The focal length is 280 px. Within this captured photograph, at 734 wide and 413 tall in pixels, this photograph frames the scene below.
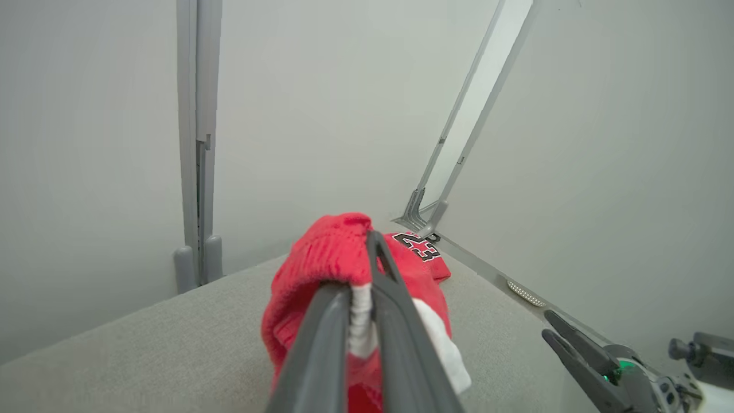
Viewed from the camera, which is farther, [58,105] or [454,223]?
[454,223]

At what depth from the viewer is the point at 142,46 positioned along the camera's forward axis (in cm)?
30.8

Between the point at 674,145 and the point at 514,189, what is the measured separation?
373mm

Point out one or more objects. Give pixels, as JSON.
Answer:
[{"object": "pale wall", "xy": [321, 115]}, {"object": "red-and-white terry garment", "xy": [321, 258]}]

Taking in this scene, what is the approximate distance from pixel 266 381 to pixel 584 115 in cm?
92.3

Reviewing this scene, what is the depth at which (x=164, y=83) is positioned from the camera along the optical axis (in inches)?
13.65

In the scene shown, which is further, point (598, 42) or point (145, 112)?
point (598, 42)

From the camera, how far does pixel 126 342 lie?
1.100 feet

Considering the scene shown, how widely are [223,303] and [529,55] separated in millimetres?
962

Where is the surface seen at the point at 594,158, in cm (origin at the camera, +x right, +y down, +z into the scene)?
(60.3, -16.1, 73.4)

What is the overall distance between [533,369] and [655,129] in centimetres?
64.5

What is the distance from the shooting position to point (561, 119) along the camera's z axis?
2.498 feet

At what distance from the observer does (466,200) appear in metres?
0.980

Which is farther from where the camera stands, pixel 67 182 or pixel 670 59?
pixel 670 59

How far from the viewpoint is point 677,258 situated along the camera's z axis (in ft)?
2.205

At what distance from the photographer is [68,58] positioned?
267mm

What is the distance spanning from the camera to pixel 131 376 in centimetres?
30.1

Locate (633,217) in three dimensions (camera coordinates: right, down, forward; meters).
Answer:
(0.690, -0.002, 0.710)
